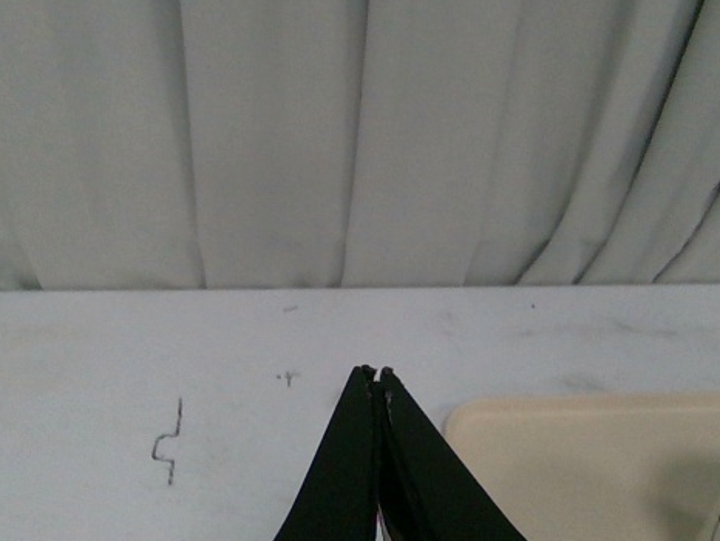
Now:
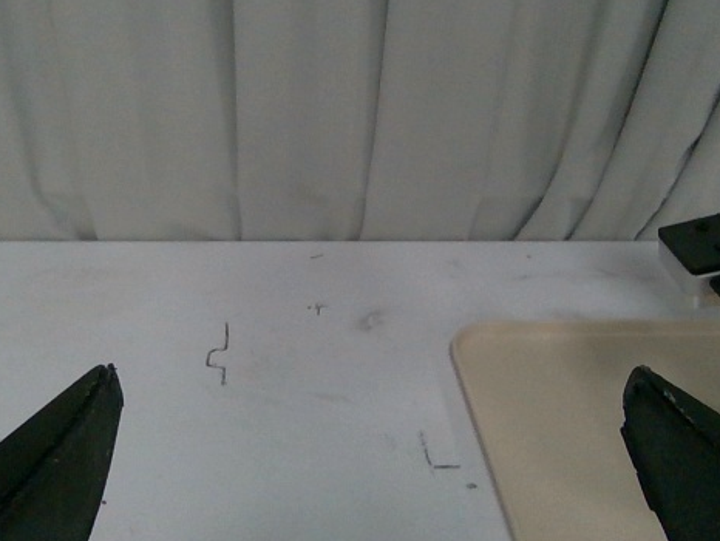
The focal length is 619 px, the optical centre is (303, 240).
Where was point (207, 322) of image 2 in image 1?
[158, 397]
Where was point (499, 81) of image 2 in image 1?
[500, 111]
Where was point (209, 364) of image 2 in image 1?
[155, 455]
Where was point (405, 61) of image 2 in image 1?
[389, 89]
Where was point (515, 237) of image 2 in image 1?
[517, 281]
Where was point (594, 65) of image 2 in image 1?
[610, 93]
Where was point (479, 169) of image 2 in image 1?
[477, 210]
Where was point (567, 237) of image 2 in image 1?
[576, 281]
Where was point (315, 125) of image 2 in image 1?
[285, 163]
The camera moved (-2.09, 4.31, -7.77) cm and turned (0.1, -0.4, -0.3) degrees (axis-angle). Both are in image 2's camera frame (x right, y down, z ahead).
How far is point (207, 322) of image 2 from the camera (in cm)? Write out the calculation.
Match in image 1: (158, 397)
Lens distortion: small
With the camera's turn undone = (158, 397) rotated by (-0.1, 0.4, 0.3) degrees = (162, 397)
Parallax in y = 397 − 322 = 75 px
Pixels from centre = 397 − 240 = 157 px
Depth = (focal length × move down − pixels from centre × move ahead) ÷ parallax = (619 × 4.31 − 157 × (-7.77)) ÷ 75 = (2667.89 − (-1219.89)) ÷ 75 = 3887.78 ÷ 75 = 51.8 cm
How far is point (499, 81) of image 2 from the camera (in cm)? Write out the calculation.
Match in image 1: (500, 111)
Lens distortion: small
With the camera's turn undone = (500, 111) rotated by (-0.1, 0.4, 0.3) degrees = (505, 113)
Parallax in y = 113 − 81 = 32 px
Pixels from centre = 113 − 240 = -127 px
Depth = (focal length × move down − pixels from centre × move ahead) ÷ parallax = (619 × 4.31 − (-127) × (-7.77)) ÷ 32 = (2667.89 − 986.79) ÷ 32 = 1681.1 ÷ 32 = 52.5 cm
